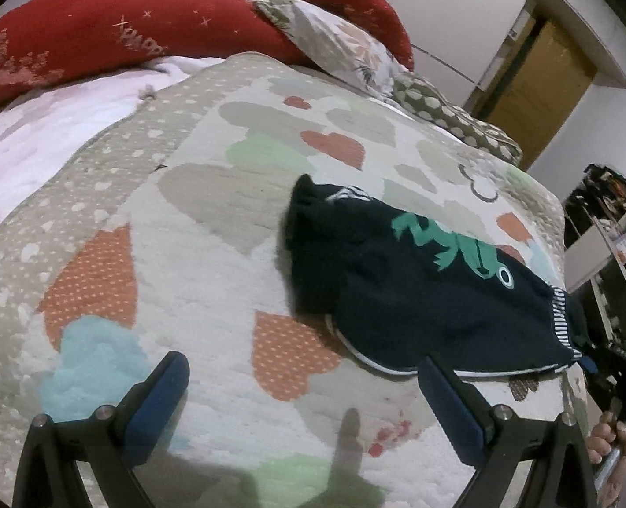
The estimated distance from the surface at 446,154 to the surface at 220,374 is 54 centimetres.
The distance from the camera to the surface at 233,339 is 15 centimetres.
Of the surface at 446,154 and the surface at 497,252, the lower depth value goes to the surface at 497,252.
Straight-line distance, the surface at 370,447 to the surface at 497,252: 26 centimetres.
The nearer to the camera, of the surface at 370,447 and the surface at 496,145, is the surface at 370,447.
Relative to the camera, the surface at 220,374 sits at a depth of 13 centimetres.
